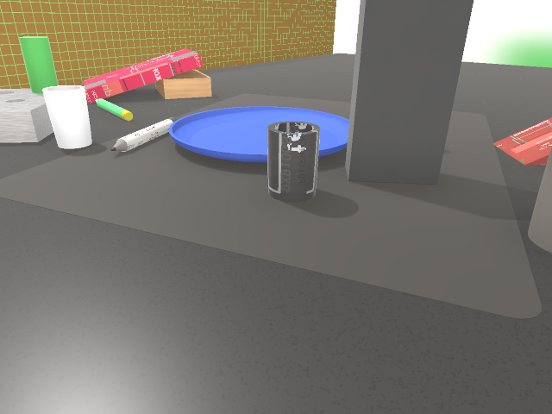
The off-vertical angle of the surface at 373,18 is 0 deg.
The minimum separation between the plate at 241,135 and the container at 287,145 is 0.03 m.
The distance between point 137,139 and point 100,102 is 0.21 m.
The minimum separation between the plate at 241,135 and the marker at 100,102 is 0.09 m.
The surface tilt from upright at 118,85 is 1 deg.
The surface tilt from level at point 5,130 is 90 deg.
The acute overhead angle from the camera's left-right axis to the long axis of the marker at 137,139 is 72 deg.
